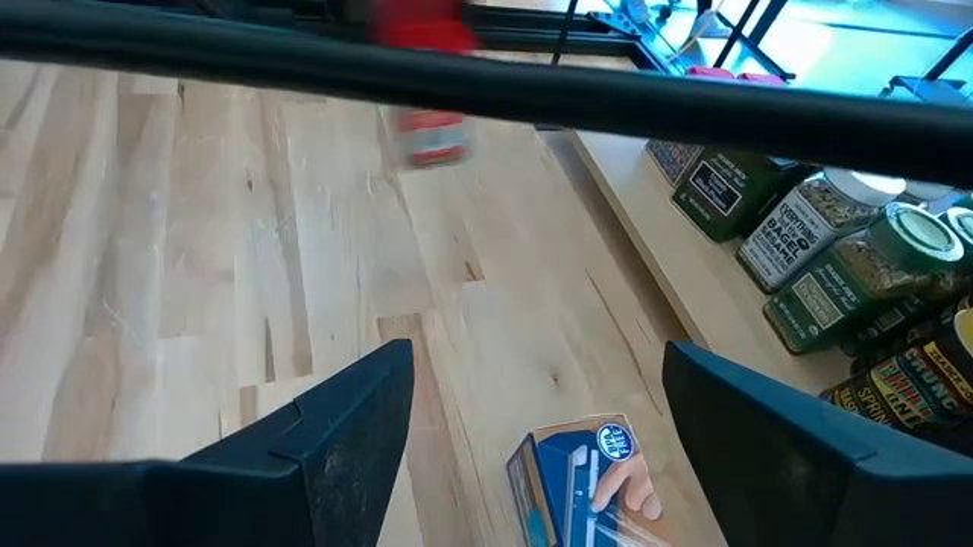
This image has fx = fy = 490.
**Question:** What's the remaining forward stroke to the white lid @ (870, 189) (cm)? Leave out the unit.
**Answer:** 19.9

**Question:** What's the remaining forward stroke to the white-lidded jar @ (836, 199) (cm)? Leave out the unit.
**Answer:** 21.3

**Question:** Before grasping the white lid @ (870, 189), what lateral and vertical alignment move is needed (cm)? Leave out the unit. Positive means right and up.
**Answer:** [21.6, 0.2]

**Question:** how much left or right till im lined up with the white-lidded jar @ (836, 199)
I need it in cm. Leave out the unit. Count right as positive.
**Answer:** 20.7

